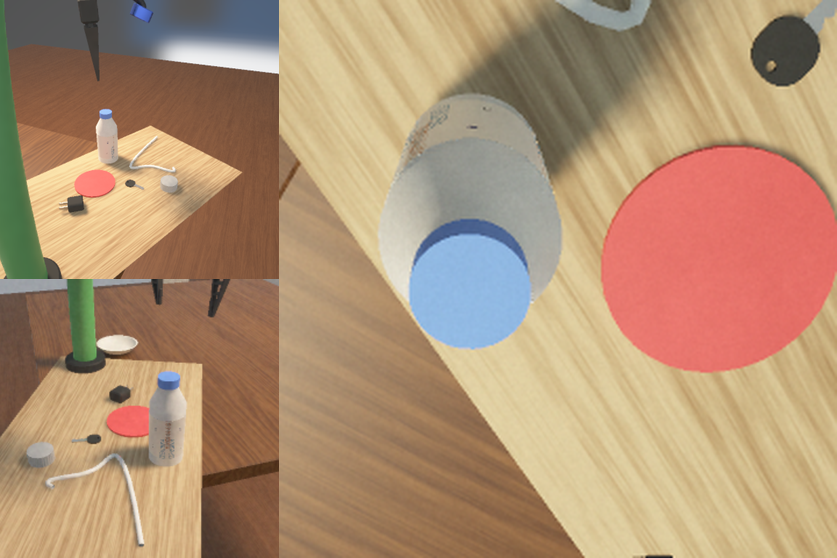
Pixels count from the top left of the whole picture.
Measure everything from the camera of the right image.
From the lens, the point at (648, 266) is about 14 inches away.
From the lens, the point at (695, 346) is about 15 inches away.
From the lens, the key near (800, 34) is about 13 inches away.
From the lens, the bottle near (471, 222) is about 9 inches away.
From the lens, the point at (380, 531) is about 16 inches away.
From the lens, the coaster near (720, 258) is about 14 inches away.
